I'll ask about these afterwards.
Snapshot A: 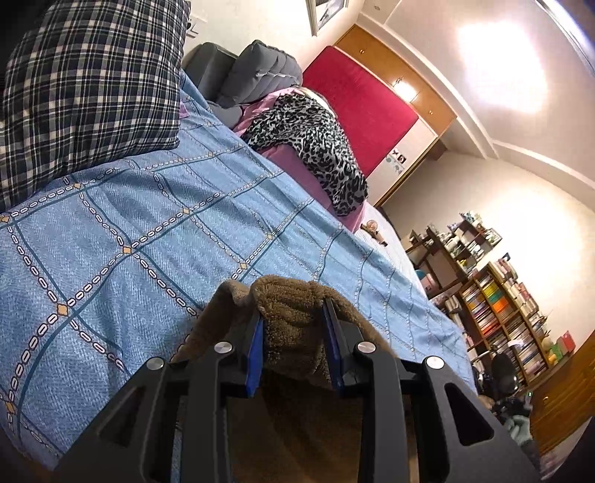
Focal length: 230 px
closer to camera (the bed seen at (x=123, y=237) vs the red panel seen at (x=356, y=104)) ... bed
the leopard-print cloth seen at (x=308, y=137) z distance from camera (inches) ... 40.2
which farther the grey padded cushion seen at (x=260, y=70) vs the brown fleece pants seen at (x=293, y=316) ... grey padded cushion
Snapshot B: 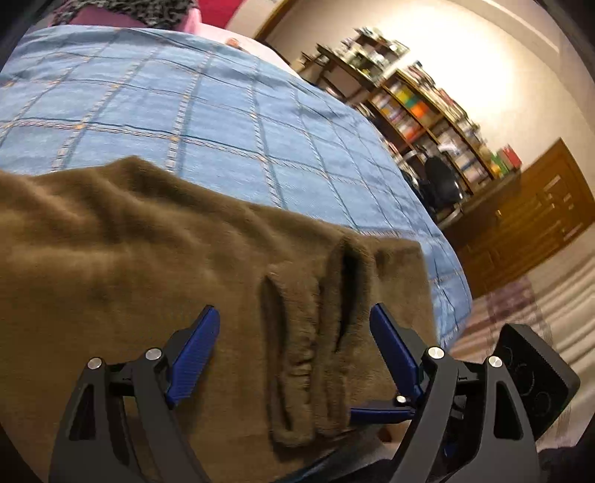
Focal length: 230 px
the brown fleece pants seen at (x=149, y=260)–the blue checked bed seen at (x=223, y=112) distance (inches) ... 12.0
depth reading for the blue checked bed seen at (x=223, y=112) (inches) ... 12.7
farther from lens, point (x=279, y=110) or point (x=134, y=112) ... point (x=279, y=110)
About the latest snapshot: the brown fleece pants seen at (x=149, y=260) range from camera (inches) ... 5.0
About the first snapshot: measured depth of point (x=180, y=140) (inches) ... 18.9
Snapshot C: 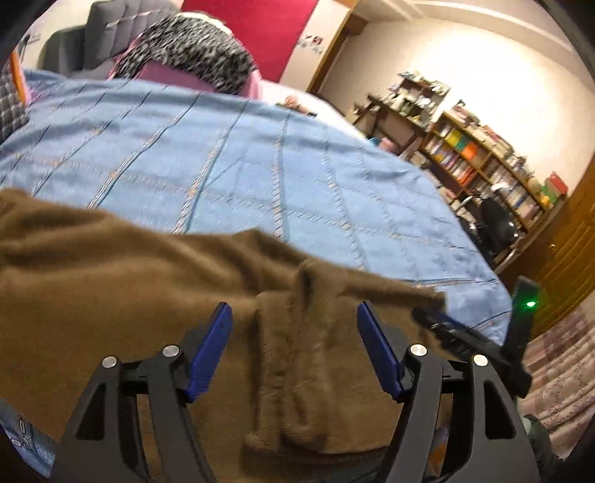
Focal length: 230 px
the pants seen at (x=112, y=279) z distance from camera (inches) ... 6.1
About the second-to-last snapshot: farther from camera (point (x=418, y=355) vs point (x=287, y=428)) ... point (x=287, y=428)
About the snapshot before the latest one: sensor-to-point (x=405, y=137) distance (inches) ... 78.3
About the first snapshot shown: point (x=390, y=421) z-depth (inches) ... 1.6
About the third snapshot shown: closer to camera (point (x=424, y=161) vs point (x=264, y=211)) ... point (x=264, y=211)
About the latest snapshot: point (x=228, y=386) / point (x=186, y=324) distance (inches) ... 2.4
